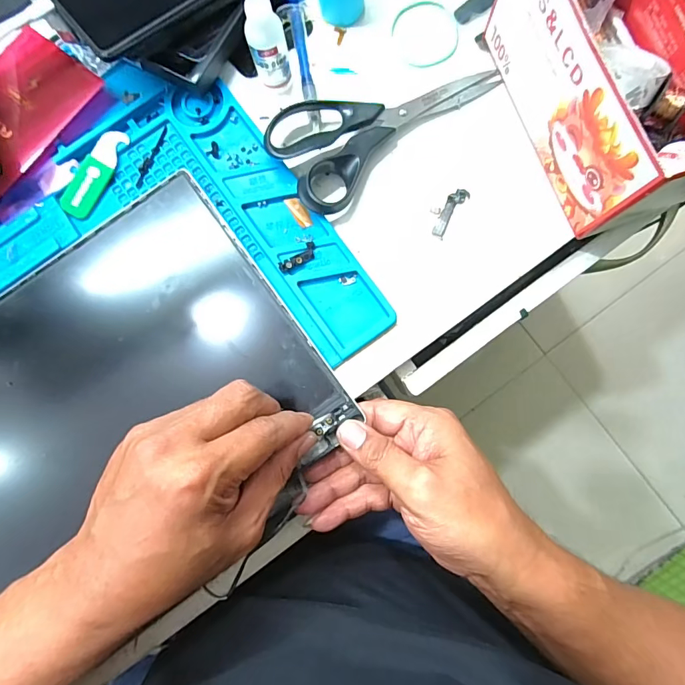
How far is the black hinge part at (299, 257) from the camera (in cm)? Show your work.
Opposite edges: (280, 271), (315, 245)
Actual size parallel to the image plane ≈ 3.1 cm
Apparent size = √((315 - 280)² + (271 - 245)²) = 44 px
Focal length ≈ 430 px
Distance from the camera = focal length · actual size / apparent size = 430 · 3.1 / 44 = 30.3 cm
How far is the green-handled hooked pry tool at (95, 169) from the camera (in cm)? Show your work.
Opposite edges: (120, 131), (68, 215)
Actual size parallel to the image plane ≈ 7.3 cm
Apparent size = √((120 - 68)² + (215 - 131)²) = 99 px
Distance from the camera = focal length · actual size / apparent size = 430 · 7.3 / 99 = 31.7 cm
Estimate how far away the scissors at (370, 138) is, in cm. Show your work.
Opposite edges: (317, 214), (493, 70)
Actual size parallel to the image plane ≈ 16.5 cm
Apparent size = √((493 - 317)² + (214 - 70)²) = 227 px
Distance from the camera = focal length · actual size / apparent size = 430 · 16.5 / 227 = 31.3 cm
